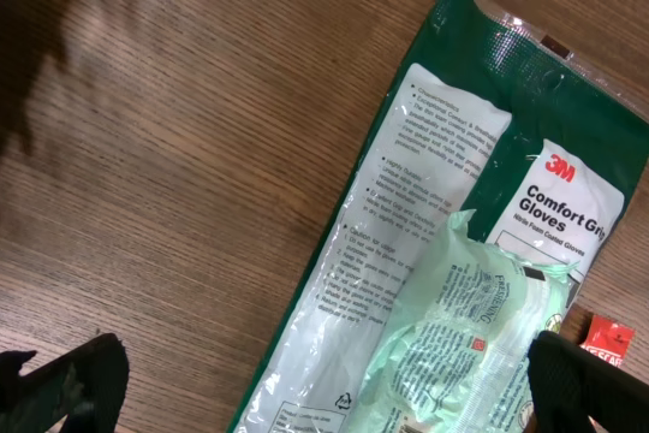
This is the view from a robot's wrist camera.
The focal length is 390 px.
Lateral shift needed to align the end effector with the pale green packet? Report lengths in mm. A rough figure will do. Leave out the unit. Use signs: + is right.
58
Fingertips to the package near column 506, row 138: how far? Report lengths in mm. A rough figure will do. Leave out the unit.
137
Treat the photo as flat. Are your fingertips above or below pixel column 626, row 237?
below
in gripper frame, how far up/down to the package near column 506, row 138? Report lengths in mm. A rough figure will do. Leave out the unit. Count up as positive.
26
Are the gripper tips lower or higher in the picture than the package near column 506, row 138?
lower
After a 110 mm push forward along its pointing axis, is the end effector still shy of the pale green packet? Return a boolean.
false
